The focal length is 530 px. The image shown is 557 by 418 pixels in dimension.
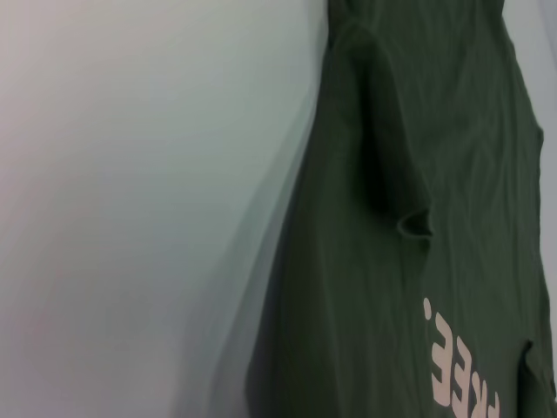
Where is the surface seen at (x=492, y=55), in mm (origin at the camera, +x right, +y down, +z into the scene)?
(231, -165, 563)

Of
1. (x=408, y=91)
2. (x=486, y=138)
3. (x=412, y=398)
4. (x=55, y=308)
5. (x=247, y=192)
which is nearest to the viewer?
(x=55, y=308)

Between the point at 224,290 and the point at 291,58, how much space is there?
11.3 centimetres

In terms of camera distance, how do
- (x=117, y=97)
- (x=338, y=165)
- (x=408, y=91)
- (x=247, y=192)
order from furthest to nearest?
(x=408, y=91) > (x=338, y=165) > (x=247, y=192) > (x=117, y=97)

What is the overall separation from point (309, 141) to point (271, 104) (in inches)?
1.17

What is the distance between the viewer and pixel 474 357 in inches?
15.17

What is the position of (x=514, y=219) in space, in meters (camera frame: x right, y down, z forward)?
(0.249, 0.007, 0.550)

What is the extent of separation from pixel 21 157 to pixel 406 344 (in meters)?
0.225

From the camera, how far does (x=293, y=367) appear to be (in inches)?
7.82

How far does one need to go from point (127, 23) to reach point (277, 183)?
0.273 ft

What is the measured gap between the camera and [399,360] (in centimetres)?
27.7

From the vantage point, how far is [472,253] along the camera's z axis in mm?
411

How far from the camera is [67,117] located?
138 mm

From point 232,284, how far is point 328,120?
0.101 metres

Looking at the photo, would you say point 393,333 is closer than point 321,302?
No

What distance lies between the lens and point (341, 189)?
0.800 feet

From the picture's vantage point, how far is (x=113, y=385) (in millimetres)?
138

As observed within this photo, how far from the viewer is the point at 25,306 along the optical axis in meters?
0.122

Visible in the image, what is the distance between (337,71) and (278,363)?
0.452 ft

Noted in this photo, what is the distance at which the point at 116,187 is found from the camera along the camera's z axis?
14.7 centimetres

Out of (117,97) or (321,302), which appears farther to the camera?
(321,302)

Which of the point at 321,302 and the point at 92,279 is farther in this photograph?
the point at 321,302

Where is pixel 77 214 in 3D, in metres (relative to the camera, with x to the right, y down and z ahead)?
(-0.050, 0.001, 0.136)
